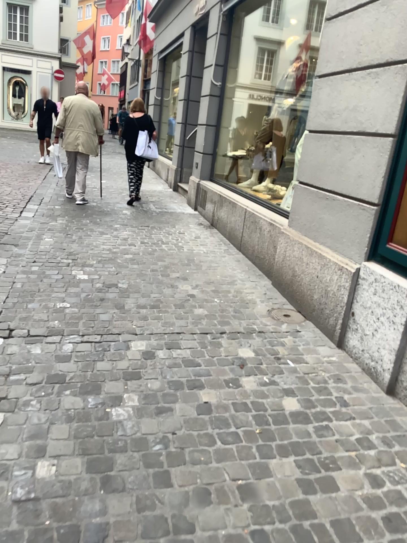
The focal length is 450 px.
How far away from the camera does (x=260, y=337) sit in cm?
303

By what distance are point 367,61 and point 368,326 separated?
1.66 m

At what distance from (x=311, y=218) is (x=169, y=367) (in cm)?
169

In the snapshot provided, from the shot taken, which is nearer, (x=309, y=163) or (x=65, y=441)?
(x=65, y=441)

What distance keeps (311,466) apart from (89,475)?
2.99ft

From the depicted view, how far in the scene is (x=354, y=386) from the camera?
8.30 feet

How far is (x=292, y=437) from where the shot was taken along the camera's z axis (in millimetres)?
2064

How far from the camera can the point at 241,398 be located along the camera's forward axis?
7.59ft

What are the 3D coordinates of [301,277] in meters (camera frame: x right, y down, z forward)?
(0.77, 0.10, 3.53)

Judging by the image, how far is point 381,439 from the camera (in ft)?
6.91

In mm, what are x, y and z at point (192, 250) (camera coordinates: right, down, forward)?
(-105, -164, 4828)

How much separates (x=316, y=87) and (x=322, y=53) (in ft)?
0.82

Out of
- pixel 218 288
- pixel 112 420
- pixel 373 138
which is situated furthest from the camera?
pixel 218 288

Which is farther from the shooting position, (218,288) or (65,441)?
(218,288)

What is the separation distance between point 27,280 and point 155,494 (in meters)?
2.35

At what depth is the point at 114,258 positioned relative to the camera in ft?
14.0

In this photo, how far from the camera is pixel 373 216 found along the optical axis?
2746mm

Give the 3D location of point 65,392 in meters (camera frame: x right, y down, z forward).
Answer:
(-0.67, 0.62, 2.21)

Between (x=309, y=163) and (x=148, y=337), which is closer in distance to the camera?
(x=148, y=337)

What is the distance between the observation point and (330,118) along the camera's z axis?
327 centimetres

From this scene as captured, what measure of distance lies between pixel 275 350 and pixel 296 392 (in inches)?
18.6

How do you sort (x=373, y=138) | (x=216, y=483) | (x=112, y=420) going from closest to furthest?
(x=216, y=483), (x=112, y=420), (x=373, y=138)

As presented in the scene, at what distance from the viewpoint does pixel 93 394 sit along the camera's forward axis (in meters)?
2.22
